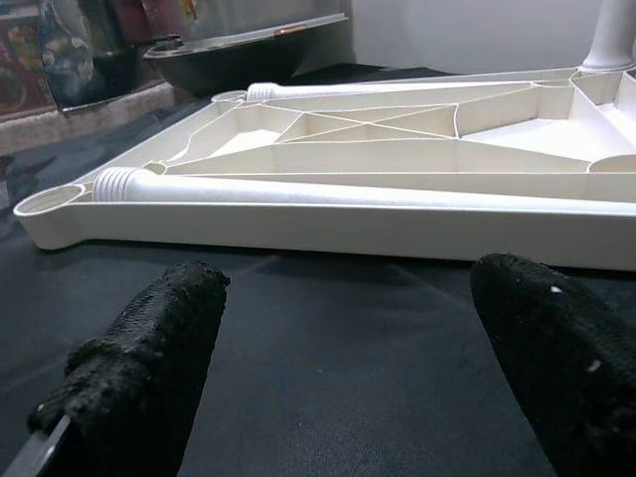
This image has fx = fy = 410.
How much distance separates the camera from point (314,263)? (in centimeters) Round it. 22 centimeters.
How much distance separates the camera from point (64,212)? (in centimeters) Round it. 28 centimeters.
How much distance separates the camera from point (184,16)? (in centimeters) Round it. 78 centimeters.
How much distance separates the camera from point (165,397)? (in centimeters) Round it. 6 centimeters.
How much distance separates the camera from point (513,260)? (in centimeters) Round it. 9 centimeters.
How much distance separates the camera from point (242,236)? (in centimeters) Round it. 24 centimeters.
